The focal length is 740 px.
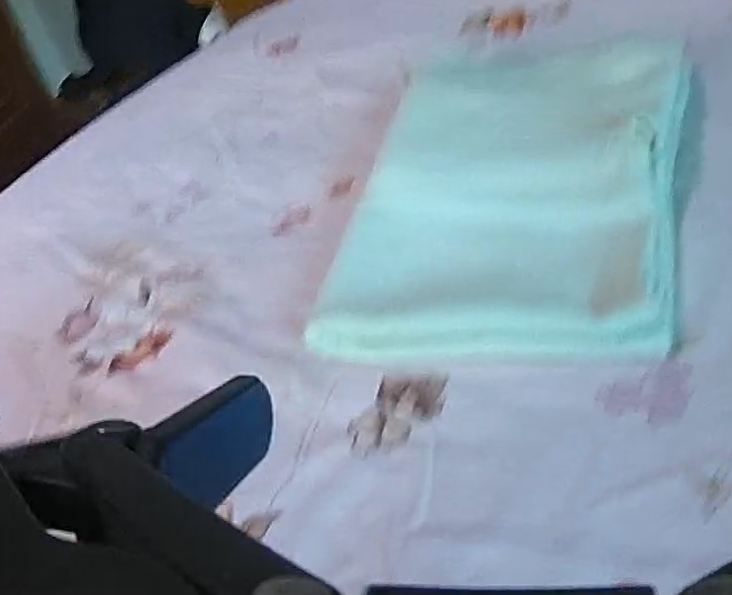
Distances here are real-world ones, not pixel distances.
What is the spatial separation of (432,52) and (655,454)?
1.468 feet

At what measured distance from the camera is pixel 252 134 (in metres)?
0.63

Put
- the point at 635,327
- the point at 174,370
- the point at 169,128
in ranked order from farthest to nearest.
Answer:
the point at 169,128 → the point at 174,370 → the point at 635,327

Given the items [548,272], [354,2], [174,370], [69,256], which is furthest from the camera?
[354,2]

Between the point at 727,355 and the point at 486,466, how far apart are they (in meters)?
0.12

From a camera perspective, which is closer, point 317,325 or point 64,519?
point 64,519

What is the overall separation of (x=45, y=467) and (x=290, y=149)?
0.51 metres

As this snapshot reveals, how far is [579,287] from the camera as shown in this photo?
34.4cm

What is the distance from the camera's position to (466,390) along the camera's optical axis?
1.112 ft

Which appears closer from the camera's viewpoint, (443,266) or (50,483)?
(50,483)

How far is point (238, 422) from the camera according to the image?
12.6cm

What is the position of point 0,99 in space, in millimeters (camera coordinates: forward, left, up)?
(3226, 1831, 893)

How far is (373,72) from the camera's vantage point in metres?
0.63

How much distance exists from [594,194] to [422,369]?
138 millimetres

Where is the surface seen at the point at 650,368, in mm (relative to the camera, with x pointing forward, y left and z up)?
(306, -123, -33)

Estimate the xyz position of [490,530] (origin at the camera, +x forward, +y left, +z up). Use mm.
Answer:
(282, -46, -93)

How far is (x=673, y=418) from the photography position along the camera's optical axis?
284 mm

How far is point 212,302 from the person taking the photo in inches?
18.04

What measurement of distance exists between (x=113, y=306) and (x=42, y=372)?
0.229 ft

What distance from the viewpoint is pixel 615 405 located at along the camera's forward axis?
0.987ft

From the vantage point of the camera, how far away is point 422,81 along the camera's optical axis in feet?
1.82

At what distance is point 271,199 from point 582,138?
224mm

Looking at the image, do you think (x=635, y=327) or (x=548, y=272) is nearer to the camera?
(x=635, y=327)
